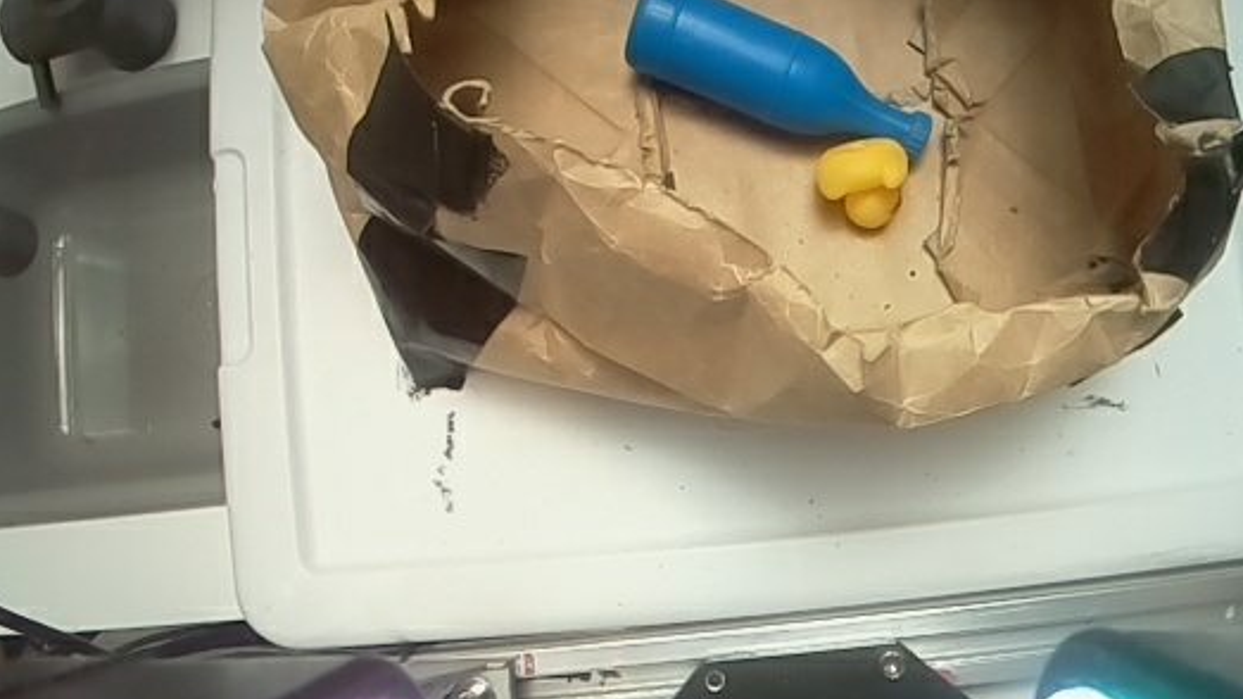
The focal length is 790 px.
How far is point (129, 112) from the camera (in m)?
0.295
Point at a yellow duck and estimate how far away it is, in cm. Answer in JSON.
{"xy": [861, 179], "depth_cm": 27.1}
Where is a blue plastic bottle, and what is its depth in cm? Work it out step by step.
Position in the image: (761, 67)
Edges: (633, 16), (926, 142)
Size in pixels = √((926 - 633)² + (142 - 16)²) = 319 px
Actual size ≈ 11.2 cm
Distance from the camera = focal length · actual size / size in pixels = 790 · 11.2 / 319 = 27.7 cm
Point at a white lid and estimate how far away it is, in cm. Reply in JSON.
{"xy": [704, 509], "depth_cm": 28.0}
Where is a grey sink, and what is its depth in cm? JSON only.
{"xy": [101, 298], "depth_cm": 29.4}
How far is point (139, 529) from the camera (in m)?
0.286
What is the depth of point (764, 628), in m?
0.278
